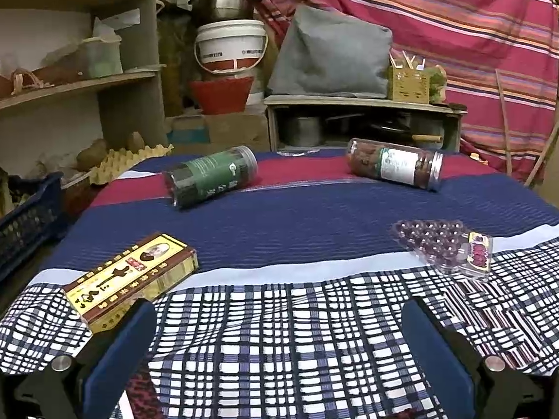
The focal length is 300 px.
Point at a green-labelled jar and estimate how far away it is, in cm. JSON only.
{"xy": [210, 176], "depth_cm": 38.7}
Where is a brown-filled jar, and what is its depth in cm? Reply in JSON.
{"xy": [395, 163], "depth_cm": 40.5}
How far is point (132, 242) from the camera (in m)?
0.314
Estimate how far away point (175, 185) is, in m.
0.360
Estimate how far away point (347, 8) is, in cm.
112.3
